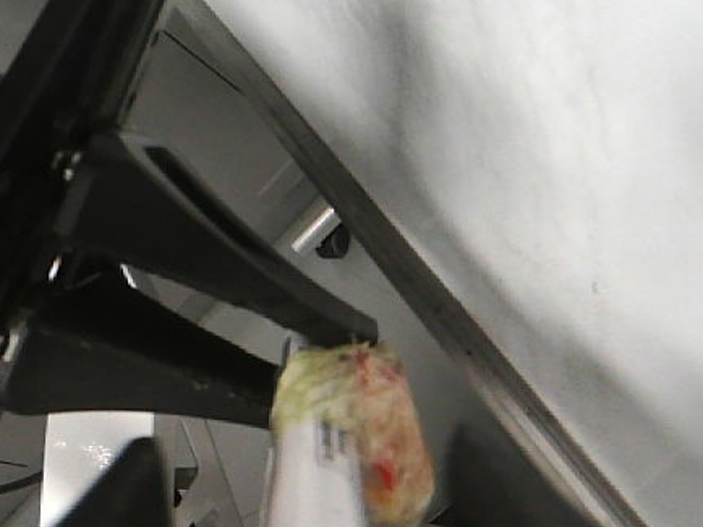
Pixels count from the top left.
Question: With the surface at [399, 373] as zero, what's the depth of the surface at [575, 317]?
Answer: 1.8 in

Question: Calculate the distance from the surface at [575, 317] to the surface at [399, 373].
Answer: 2.6 in

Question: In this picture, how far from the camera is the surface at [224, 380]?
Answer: 7.7 in

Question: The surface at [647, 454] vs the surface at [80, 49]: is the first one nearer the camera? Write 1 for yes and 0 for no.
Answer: 0

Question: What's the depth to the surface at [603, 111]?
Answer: 7.0 in

